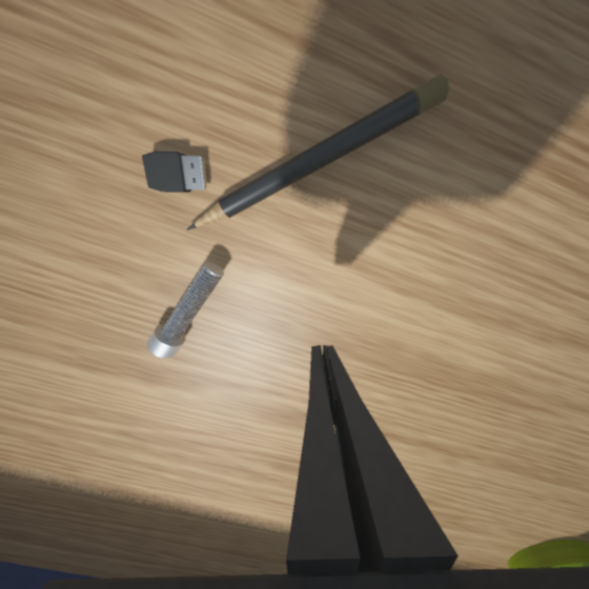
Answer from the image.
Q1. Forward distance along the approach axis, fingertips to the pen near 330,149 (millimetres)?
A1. ~39 mm

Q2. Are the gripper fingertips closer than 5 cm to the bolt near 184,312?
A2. no

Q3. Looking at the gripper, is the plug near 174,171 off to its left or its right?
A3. left

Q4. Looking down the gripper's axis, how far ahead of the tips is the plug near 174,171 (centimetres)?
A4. ~4.1 cm

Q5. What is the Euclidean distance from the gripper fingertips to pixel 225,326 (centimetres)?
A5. ~7.6 cm

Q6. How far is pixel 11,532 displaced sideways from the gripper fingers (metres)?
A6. 0.332 m left

